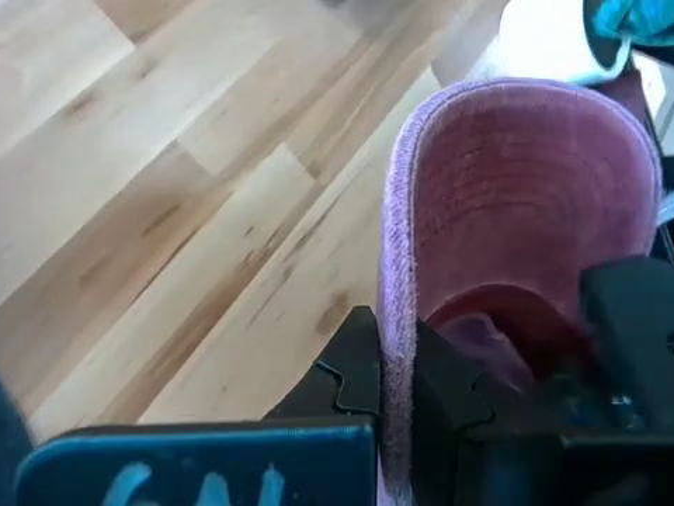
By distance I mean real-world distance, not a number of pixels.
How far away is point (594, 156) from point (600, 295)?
0.139 ft

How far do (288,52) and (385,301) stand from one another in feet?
0.804

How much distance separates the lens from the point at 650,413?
11.0cm

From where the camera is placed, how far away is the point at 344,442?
3.5cm

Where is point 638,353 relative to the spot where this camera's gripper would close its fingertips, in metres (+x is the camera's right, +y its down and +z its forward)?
(0.067, 0.007, 0.009)

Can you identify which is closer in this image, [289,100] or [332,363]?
[332,363]

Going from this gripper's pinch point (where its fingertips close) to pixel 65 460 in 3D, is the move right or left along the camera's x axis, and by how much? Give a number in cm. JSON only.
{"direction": "left", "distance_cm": 3.6}

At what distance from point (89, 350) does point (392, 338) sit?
8.06 inches

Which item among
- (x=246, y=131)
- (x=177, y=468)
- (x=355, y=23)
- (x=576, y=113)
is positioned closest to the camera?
(x=177, y=468)

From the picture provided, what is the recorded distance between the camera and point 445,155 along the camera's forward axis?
127mm

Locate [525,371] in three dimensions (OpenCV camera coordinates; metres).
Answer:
(0.067, 0.042, 0.157)

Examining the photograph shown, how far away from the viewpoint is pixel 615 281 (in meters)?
0.131

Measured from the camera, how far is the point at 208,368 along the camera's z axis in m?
0.270

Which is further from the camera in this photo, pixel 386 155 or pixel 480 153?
pixel 386 155

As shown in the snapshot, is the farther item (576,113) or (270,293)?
(270,293)

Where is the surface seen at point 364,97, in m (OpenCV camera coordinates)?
(0.020, -0.111, 0.325)

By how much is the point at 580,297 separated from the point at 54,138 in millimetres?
235

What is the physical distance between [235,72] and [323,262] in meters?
0.130

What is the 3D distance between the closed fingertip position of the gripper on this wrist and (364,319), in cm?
1.4

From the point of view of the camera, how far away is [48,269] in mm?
221

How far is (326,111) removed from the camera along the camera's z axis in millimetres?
306

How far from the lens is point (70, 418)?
23.0cm

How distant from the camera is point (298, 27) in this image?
0.953ft

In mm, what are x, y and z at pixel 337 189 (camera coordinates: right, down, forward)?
(1, -44, 315)

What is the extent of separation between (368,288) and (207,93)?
0.556 ft

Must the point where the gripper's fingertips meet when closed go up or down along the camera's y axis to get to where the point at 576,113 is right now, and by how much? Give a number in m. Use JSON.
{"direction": "up", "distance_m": 0.060}

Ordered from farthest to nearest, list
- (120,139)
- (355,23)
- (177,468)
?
1. (355,23)
2. (120,139)
3. (177,468)
